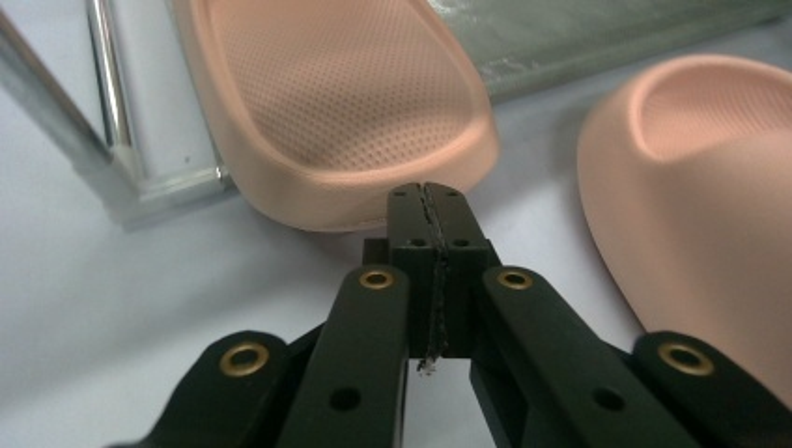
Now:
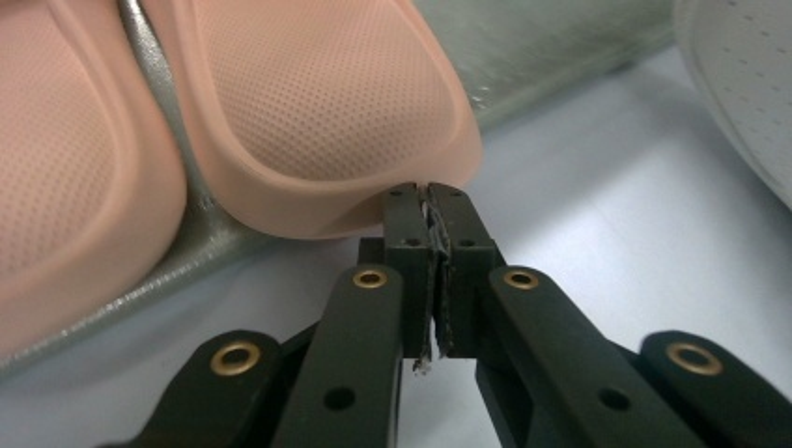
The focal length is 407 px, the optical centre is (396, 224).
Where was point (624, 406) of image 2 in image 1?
on the gripper
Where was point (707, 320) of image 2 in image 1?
out of view
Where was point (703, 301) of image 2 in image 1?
out of view
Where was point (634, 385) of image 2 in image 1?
on the gripper
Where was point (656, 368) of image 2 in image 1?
on the gripper
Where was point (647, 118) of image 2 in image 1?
out of view
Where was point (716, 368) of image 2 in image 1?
on the gripper
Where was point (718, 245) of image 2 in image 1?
out of view
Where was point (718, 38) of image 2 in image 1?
out of view
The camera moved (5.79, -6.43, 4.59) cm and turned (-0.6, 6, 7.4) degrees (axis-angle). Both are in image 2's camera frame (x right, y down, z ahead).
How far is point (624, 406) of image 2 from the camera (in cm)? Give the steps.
Match in image 1: it moves with the camera, so can't triangulate
Depth ≈ 5.0 cm
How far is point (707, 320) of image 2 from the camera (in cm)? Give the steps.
Match in image 1: out of view, so can't triangulate
Depth ≈ 13.5 cm
